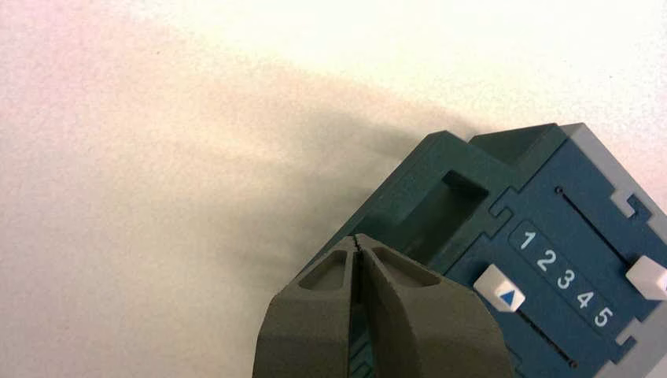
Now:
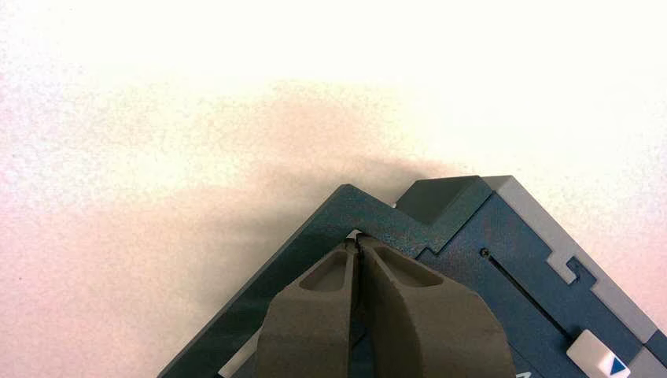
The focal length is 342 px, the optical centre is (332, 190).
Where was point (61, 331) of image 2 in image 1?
[230, 102]
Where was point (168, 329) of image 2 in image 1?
[317, 126]
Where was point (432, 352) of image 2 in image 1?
on the gripper
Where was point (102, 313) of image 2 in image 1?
[267, 96]
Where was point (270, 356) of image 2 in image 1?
on the gripper
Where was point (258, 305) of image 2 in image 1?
moved
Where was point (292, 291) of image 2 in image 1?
on the gripper
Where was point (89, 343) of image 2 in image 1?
[249, 119]
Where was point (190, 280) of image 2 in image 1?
[346, 90]
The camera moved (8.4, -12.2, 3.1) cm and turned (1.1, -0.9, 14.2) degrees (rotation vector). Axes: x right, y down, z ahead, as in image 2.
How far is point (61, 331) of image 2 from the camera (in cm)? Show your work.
Match in image 1: (230, 102)
Lens distortion: small
Without the rotation = (230, 102) rotated by (-1.1, 0.9, -14.2) degrees = (219, 136)
Shift in y = 136 − 331 = -195 px
Pixels from centre = 136 − 190 = -54 px
Depth = (focal length × move down − pixels from centre × move ahead) ÷ shift = (342 × (-12.2) − (-54) × 3.1) ÷ (-195) = (-4172.4 − (-167.4)) ÷ (-195) = -4005 ÷ (-195) = 20.5 cm
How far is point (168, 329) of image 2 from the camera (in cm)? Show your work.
Match in image 1: (317, 126)
Lens distortion: small
Without the rotation = (317, 126) rotated by (-1.1, 0.9, -14.2) degrees = (308, 138)
Shift in y = 138 − 329 = -191 px
Pixels from centre = 138 − 190 = -52 px
Depth = (focal length × move down − pixels from centre × move ahead) ÷ shift = (342 × (-12.2) − (-52) × 3.1) ÷ (-191) = (-4172.4 − (-161.2)) ÷ (-191) = -4011.2 ÷ (-191) = 21.0 cm
